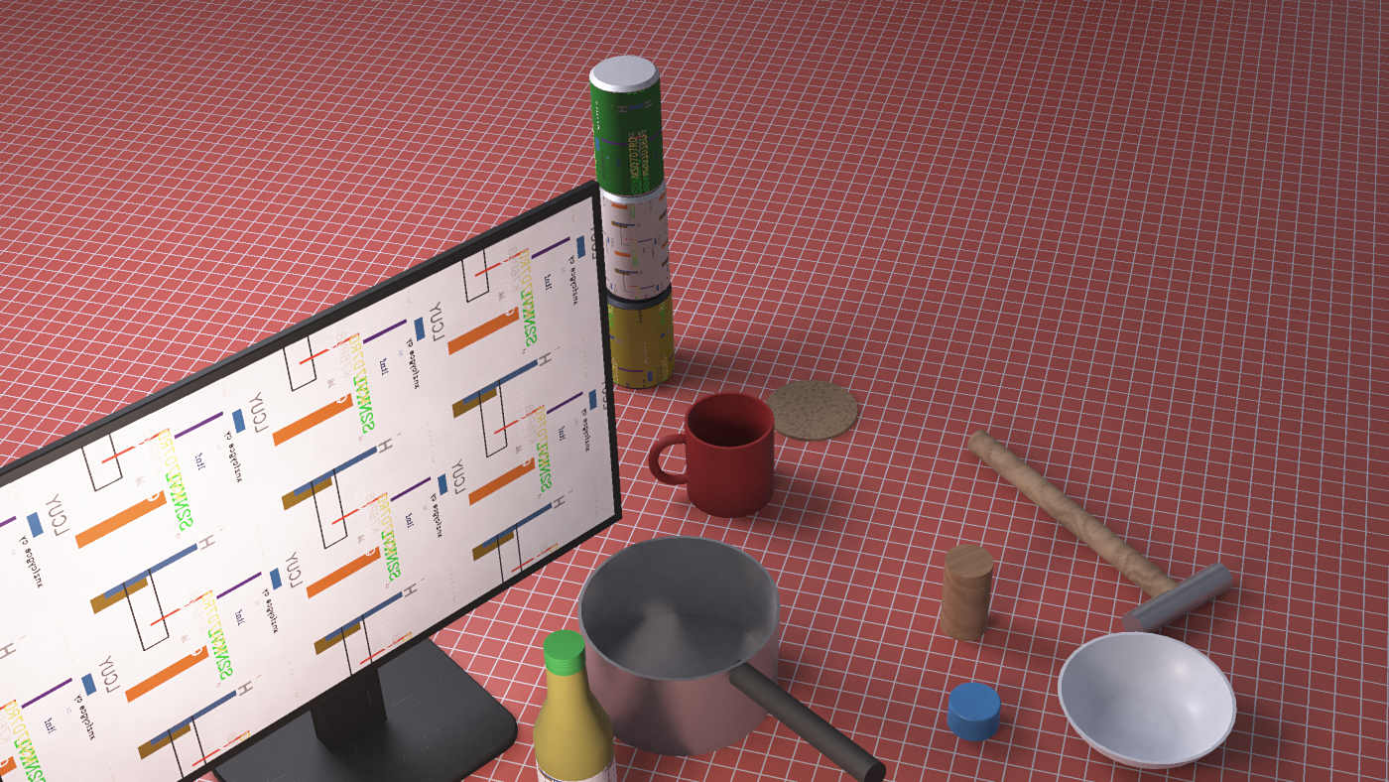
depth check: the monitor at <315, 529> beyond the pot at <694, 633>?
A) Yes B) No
B)
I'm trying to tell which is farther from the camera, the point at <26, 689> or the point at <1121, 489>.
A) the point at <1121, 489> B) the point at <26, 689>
A)
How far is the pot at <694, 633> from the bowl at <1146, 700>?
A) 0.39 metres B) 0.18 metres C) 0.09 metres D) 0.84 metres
A)
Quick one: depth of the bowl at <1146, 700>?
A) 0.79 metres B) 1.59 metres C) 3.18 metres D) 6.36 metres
B)
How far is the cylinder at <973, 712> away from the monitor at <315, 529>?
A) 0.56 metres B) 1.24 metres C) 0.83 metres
A)
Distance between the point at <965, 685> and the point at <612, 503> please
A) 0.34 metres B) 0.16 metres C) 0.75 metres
A)
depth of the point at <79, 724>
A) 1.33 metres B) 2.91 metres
A)
